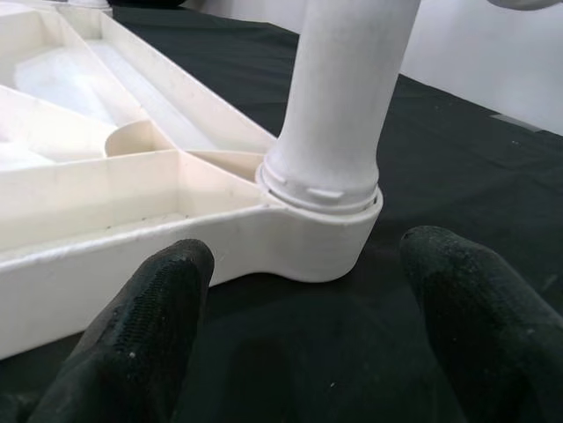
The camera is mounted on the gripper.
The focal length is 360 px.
Point (54, 266) and point (40, 108): which of them is farther from the lens? Use a full sentence.
=> Checking point (54, 266) against point (40, 108), the farther from the camera turns out to be point (40, 108).
Point (332, 177) and point (508, 143): which of them is farther from the lens? Use a full sentence.
=> Checking point (332, 177) against point (508, 143), the farther from the camera turns out to be point (508, 143).
Point (536, 274) and point (508, 159): which of them is farther from the lens? Use a full sentence.
=> Checking point (536, 274) against point (508, 159), the farther from the camera turns out to be point (508, 159).
